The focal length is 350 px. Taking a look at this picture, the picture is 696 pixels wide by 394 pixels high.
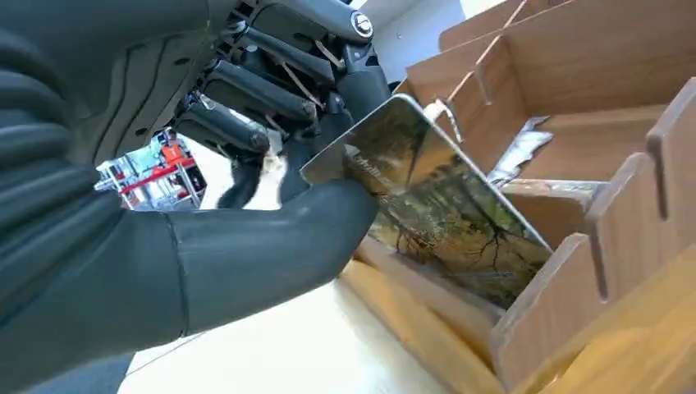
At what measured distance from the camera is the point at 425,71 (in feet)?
0.848

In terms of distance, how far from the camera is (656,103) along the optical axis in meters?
0.146

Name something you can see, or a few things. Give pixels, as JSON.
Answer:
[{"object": "card", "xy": [435, 201]}]

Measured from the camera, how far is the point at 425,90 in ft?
0.882
